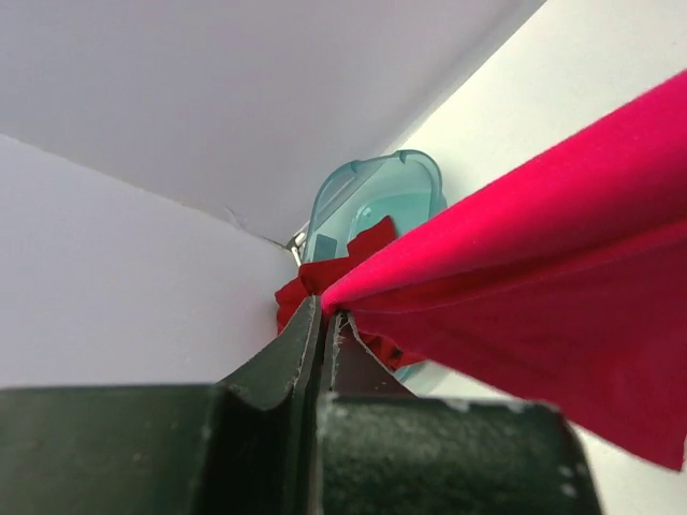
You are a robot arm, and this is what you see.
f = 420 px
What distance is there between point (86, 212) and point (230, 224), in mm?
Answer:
281 millimeters
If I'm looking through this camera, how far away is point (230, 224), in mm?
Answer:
813 millimeters
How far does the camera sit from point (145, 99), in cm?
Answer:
57.9 centimeters
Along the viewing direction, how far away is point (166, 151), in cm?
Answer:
65.0 centimeters
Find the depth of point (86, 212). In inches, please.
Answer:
22.2 inches
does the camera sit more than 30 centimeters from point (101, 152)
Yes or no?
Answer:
yes
